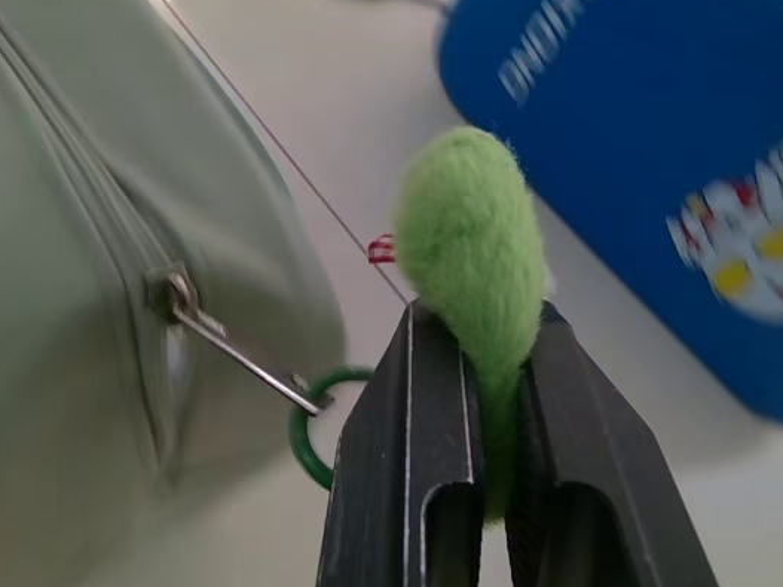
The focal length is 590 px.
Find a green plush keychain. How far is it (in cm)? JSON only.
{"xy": [471, 231], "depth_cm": 7.1}
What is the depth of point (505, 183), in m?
0.075
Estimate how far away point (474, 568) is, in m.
0.062
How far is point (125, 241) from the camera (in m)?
0.106
